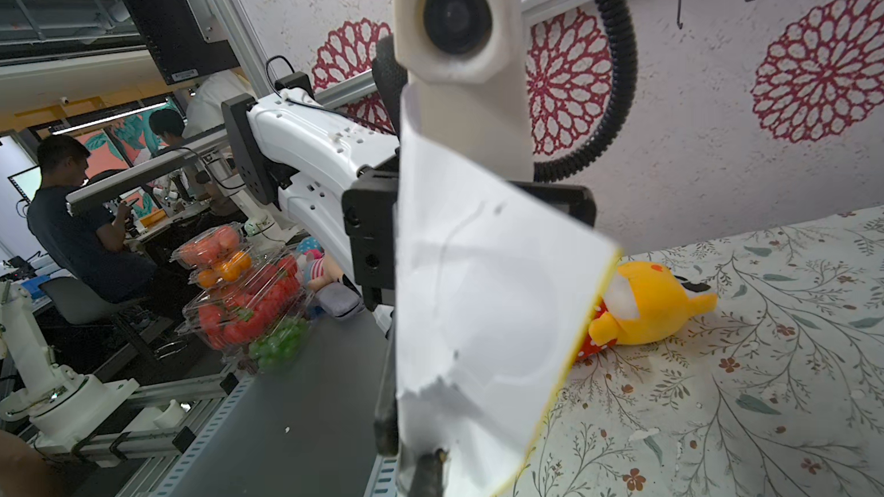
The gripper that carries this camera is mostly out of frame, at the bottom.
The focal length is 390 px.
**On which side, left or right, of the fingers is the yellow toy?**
right

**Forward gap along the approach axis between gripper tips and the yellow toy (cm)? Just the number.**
30.0

